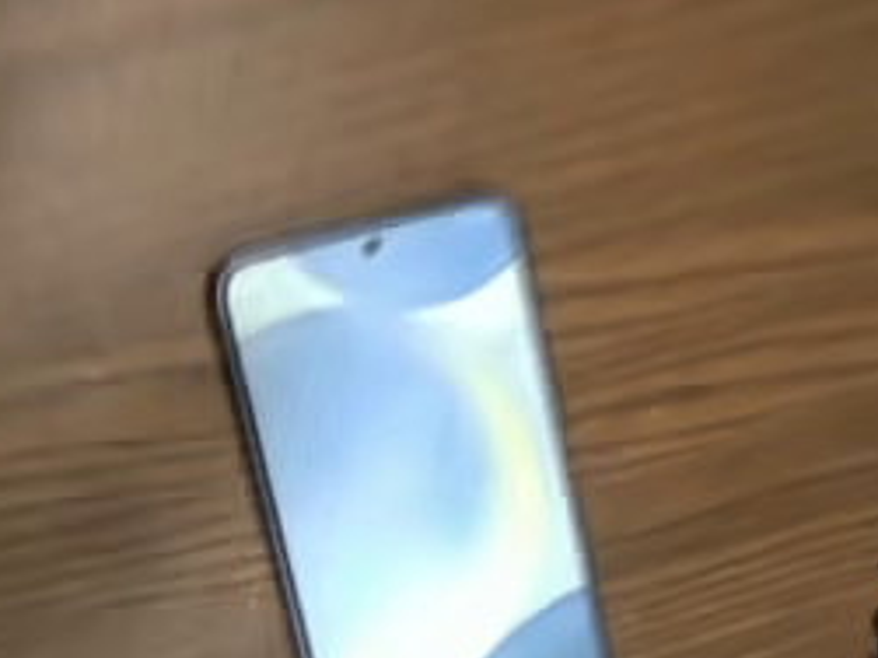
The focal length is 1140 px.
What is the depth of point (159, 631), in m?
0.253
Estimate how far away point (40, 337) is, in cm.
24.3
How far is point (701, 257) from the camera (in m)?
0.299
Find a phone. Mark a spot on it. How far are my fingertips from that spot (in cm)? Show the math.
Where the fingertips would meet: pixel (334, 635), depth: about 9.5 cm
Phone: pixel (379, 313), depth: about 26.1 cm
Ahead = object depth - fingertip depth = 26.1 - 9.5 = 16.6 cm
Right of the fingertips: about 0.9 cm
Down from the fingertips: about -1.5 cm
Straight-line distance = sqrt(ahead^2 + right^2 + down^2) = sqrt(16.6^2 + 0.9^2 + (-1.5)^2) = 16.7 cm
